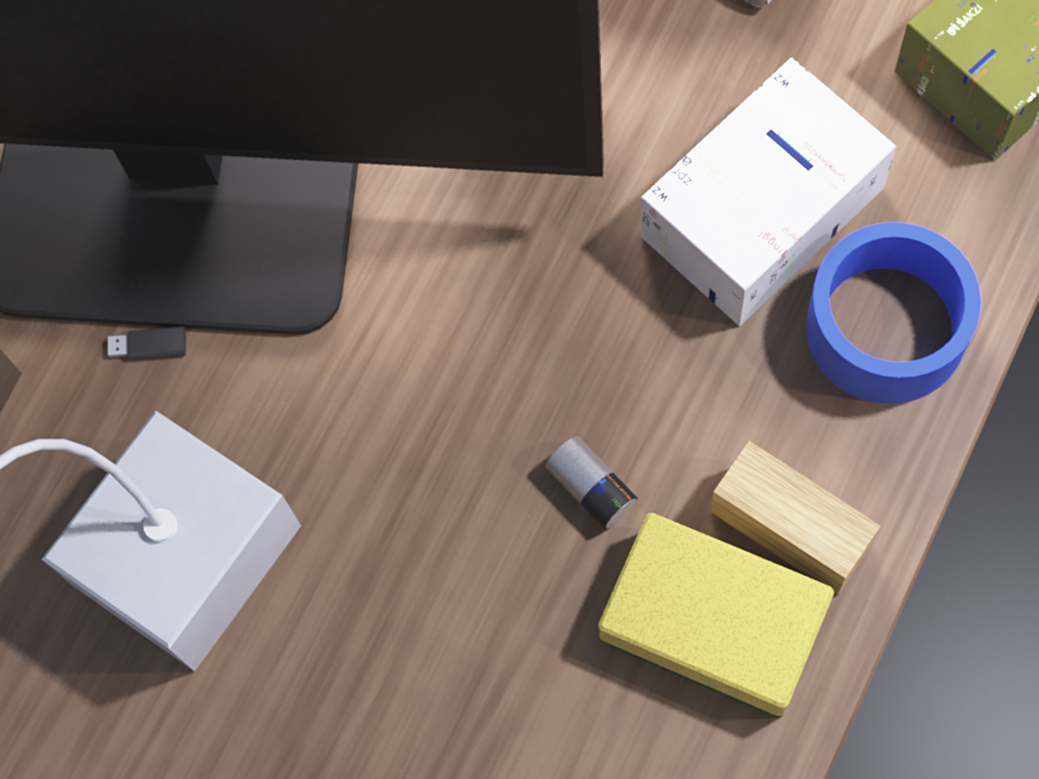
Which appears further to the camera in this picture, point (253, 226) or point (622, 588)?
point (253, 226)

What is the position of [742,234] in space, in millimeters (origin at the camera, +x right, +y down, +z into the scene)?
(126, -88, 1126)

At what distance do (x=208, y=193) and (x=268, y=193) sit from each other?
3.7 centimetres

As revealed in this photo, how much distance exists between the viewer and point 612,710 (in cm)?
110.4

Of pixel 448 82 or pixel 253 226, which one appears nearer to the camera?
pixel 448 82

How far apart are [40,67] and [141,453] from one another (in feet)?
0.704

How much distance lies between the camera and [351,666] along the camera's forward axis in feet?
3.674

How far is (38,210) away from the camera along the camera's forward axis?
3.967ft

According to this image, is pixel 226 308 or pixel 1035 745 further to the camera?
pixel 1035 745

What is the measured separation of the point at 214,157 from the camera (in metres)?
1.194

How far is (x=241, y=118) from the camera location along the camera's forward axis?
1.093 metres

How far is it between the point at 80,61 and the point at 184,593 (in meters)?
0.287

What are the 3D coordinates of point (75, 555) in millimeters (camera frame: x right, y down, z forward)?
(-240, 90, 1077)

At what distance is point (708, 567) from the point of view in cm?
108.8

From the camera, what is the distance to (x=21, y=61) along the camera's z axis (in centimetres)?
105.1

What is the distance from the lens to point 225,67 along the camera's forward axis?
1036 millimetres

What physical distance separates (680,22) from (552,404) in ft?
0.859

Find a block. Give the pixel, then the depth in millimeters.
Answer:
(793, 518), 1089 millimeters
